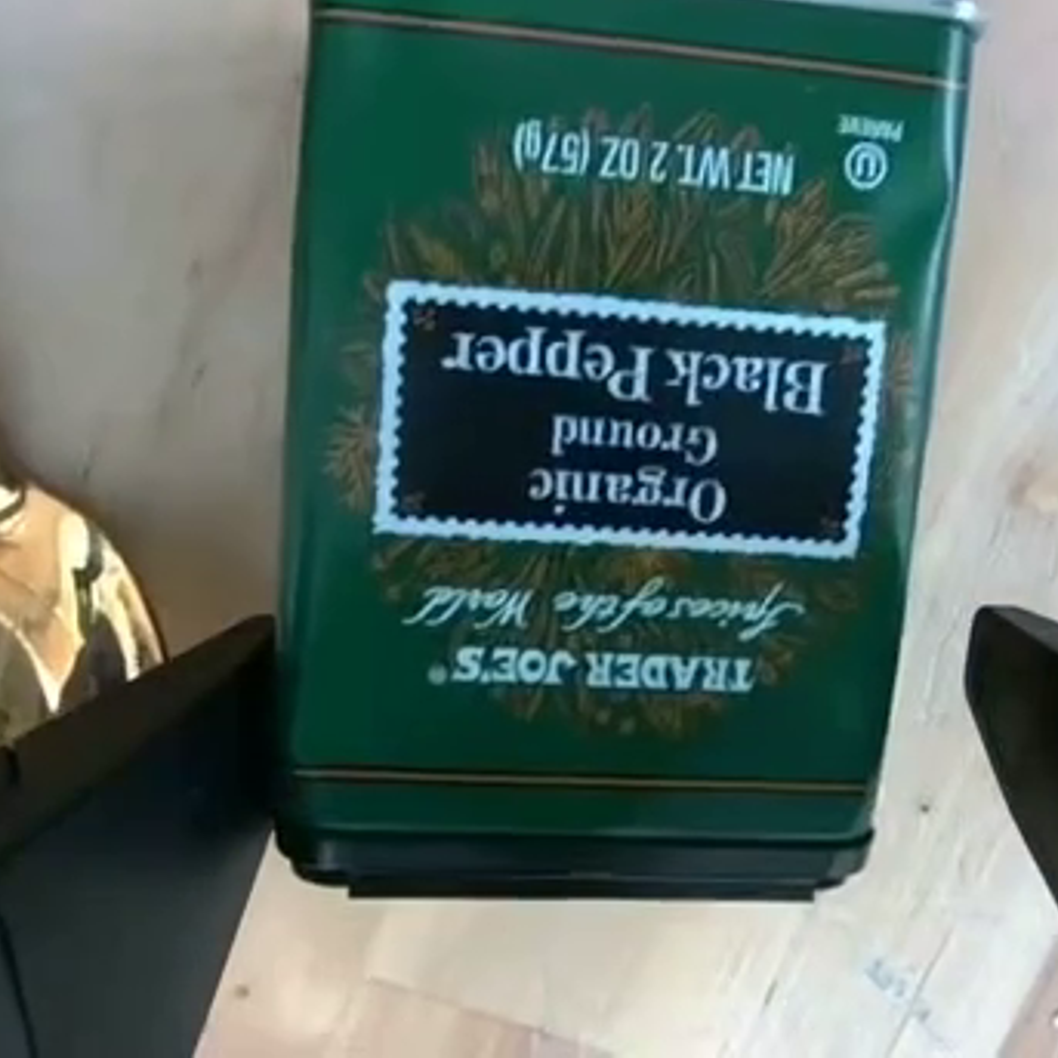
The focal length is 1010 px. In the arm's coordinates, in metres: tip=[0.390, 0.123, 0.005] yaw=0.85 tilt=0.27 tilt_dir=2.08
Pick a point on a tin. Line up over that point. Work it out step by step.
Tin: at (615, 411)
Going straight down, the gripper lands at: (658, 669)
Error right in the picture: about -0.007 m
Error up in the picture: about 0.028 m
Picture right, in the arm's axes = (cos(yaw), sin(yaw)) = (cos(0.85), sin(0.85)) = (0.660, 0.751)
Picture up, in the arm's axes = (-sin(yaw), cos(yaw)) = (-0.751, 0.660)
Move = error right * picture right + error up * picture up = -0.007 * (0.660, 0.751) + 0.028 * (-0.751, 0.660) = (-0.026, 0.013) m
Goal = tip + move = (0.390, 0.123) + (-0.026, 0.013) = (0.364, 0.136) m
Distance to move = sqrt((-0.026)^2 + 0.013^2) = 0.029 m
Already lined up (within 0.02 m)? 0.029 >= 0.02, so no
